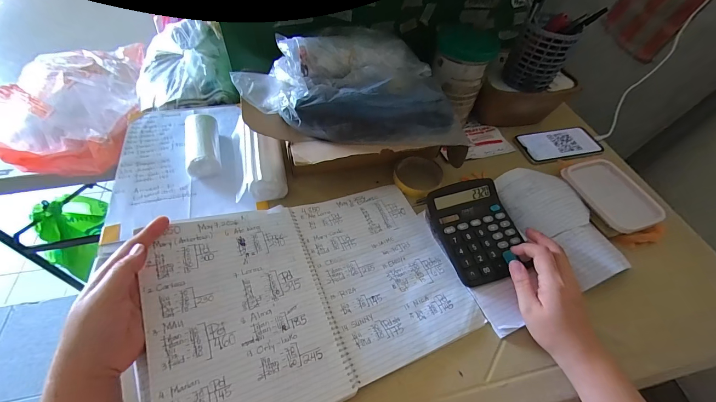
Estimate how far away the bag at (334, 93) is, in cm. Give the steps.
Endpoints: (232, 81), (440, 87)
True span ≈ 32.3 cm
Apparent span = √((440 - 232)² + (87 - 81)²) = 208 px
Focal length ≈ 310 px
Distance = focal length · true span / apparent span = 310 · 32.3 / 208 = 48.1 cm
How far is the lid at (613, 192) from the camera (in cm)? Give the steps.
Endpoints: (576, 163), (647, 228)
True span ≈ 15.1 cm
Apparent span = √((647 - 576)² + (228 - 163)²) = 96 px
Distance = focal length · true span / apparent span = 310 · 15.1 / 96 = 48.8 cm
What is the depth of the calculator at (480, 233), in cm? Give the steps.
Endpoints: (450, 184), (500, 280)
True span ≈ 15.5 cm
Apparent span = √((500 - 450)² + (280 - 184)²) = 108 px
Distance = focal length · true span / apparent span = 310 · 15.5 / 108 = 44.5 cm
